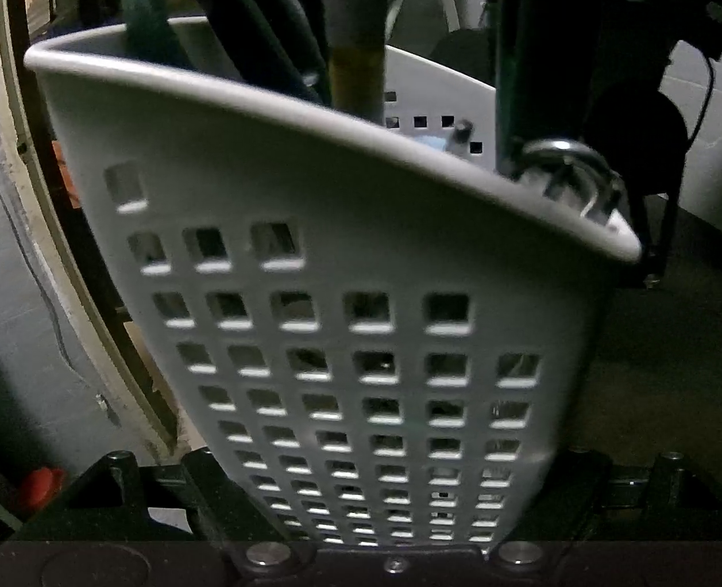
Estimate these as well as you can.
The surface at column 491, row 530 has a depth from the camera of 85 mm.
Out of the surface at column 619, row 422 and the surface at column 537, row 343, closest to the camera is the surface at column 537, row 343.
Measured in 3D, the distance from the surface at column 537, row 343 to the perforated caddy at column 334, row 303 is 29 mm.
